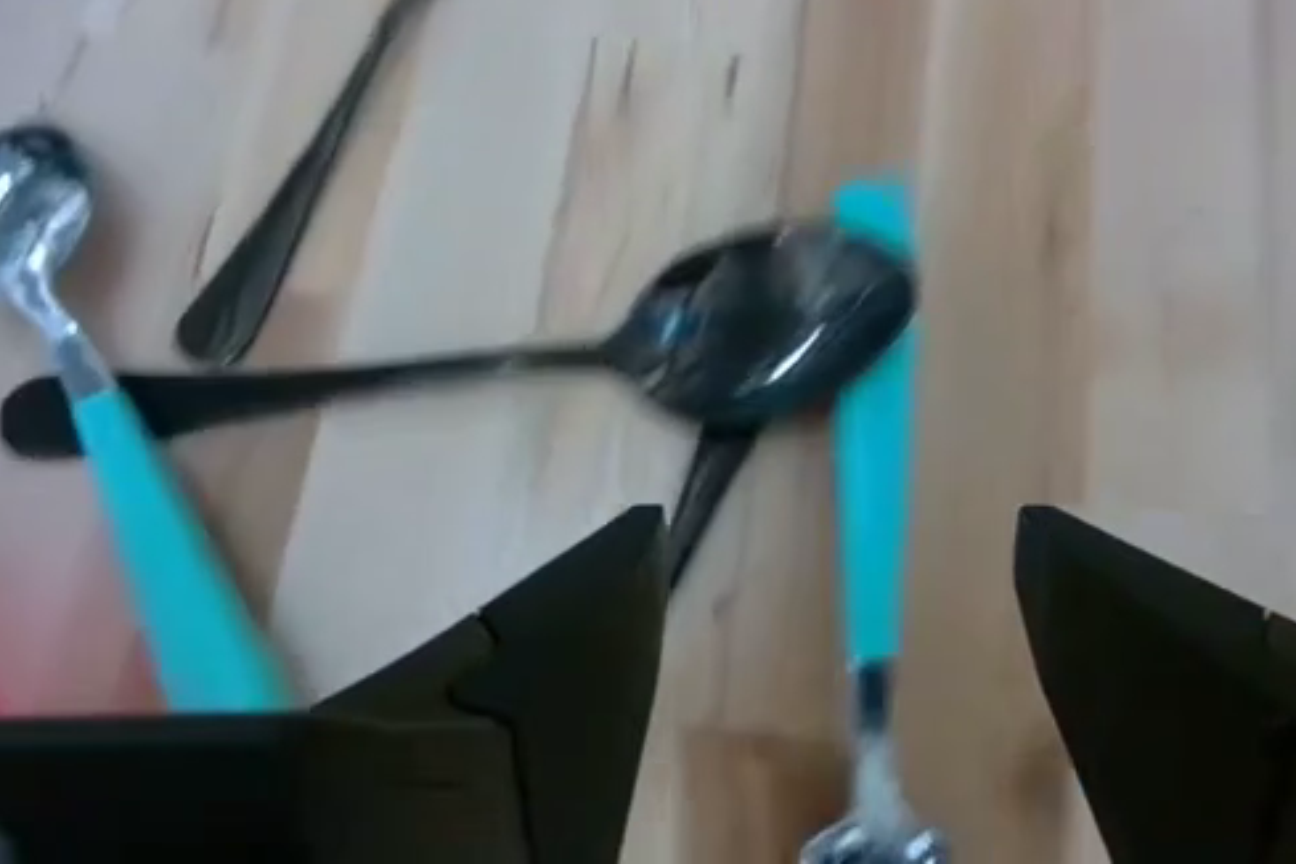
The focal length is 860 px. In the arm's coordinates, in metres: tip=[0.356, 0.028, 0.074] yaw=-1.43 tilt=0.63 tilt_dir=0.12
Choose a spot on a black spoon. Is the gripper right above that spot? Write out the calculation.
Black spoon: at (735, 329)
Going straight down, the gripper lands at: (807, 585)
Error right in the picture ≈ -0.016 m
Error up in the picture ≈ 0.052 m
Picture right, in the arm's axes = (cos(yaw), sin(yaw)) = (cos(-1.43), sin(-1.43)) = (0.140, -0.990)
Picture up, in the arm's axes = (-sin(yaw), cos(yaw)) = (0.990, 0.140)
Move = error right * picture right + error up * picture up = -0.016 * (0.140, -0.990) + 0.052 * (0.990, 0.140) = (0.049, 0.023) m
Target = tip + move = (0.356, 0.028) + (0.049, 0.023) = (0.405, 0.051) m
Length of the move = sqrt(0.049^2 + 0.023^2) = 0.054 m
Lined up (within 0.02 m)? 0.054 >= 0.02, so no
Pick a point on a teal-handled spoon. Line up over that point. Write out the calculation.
Teal-handled spoon: at (867, 481)
Going straight down, the gripper lands at: (807, 585)
Error right in the picture ≈ 0.012 m
Error up in the picture ≈ 0.022 m
Picture right, in the arm's axes = (cos(yaw), sin(yaw)) = (cos(-1.43), sin(-1.43)) = (0.140, -0.990)
Picture up, in the arm's axes = (-sin(yaw), cos(yaw)) = (0.990, 0.140)
Move = error right * picture right + error up * picture up = 0.012 * (0.140, -0.990) + 0.022 * (0.990, 0.140) = (0.023, -0.009) m
Target = tip + move = (0.356, 0.028) + (0.023, -0.009) = (0.379, 0.019) m
Length of the move = sqrt(0.023^2 + (-0.009)^2) = 0.025 m
Already lined up (within 0.02 m)? 0.025 >= 0.02, so no
